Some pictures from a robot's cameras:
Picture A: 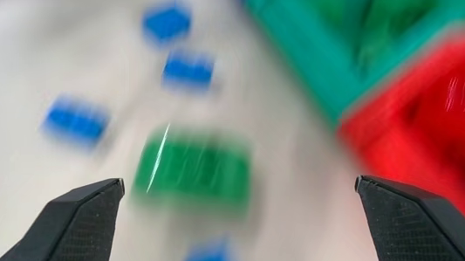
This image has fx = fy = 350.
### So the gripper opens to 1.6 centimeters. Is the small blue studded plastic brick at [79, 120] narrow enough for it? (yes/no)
no

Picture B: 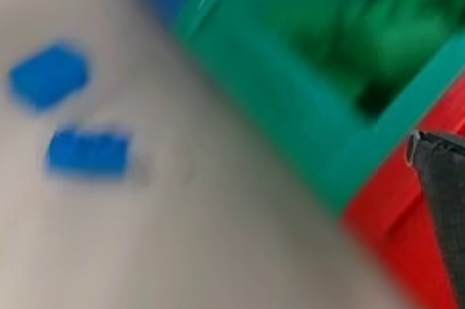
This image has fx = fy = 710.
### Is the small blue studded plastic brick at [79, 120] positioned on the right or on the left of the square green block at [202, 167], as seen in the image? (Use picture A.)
left

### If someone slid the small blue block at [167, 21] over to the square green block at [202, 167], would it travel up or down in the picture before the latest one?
down

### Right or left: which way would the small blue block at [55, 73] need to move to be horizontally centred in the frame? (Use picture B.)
right

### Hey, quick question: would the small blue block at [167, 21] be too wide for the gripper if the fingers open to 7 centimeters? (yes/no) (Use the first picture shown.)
no

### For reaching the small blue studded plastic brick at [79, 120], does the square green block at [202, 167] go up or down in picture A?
up

